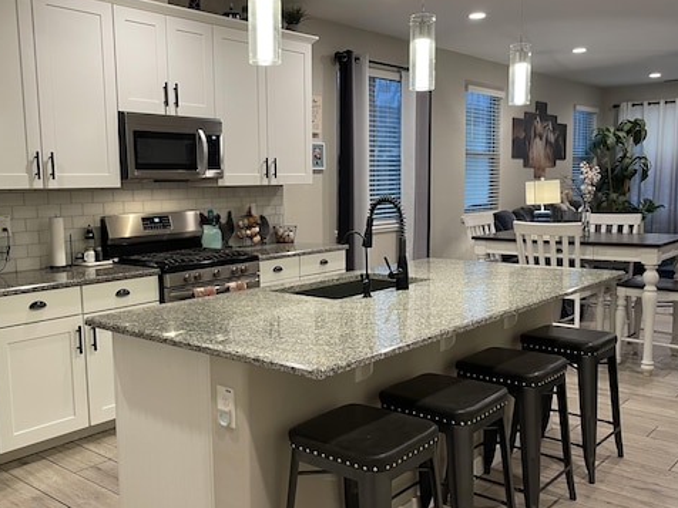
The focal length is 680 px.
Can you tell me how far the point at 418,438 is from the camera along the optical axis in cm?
200

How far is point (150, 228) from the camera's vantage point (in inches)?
170

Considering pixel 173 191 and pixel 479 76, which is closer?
pixel 173 191

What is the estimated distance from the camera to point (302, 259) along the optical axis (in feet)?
15.5

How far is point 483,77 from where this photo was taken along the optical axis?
25.8 feet

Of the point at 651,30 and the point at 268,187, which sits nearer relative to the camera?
the point at 268,187

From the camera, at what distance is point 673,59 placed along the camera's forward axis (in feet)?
27.3

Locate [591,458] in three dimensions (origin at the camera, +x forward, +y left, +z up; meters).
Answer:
(3.09, -1.13, -0.92)

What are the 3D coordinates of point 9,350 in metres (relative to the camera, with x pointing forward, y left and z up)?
(3.13, 1.57, -0.46)

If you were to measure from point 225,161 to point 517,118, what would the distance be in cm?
514

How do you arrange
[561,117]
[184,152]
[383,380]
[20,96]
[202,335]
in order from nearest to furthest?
[202,335] → [383,380] → [20,96] → [184,152] → [561,117]

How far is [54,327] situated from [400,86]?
169 inches

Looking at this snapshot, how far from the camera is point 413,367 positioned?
9.05ft

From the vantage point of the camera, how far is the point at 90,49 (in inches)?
146

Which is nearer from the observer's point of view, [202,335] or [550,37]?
[202,335]

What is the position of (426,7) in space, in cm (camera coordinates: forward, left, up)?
(542, -69, 195)

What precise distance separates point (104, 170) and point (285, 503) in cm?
242

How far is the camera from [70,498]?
291 centimetres

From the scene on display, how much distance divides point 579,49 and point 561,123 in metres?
2.43

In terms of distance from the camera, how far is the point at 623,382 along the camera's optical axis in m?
4.69

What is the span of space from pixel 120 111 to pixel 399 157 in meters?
3.31

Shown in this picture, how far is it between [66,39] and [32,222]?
1.04 m

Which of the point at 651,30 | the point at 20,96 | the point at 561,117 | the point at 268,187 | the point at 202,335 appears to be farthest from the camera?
the point at 561,117
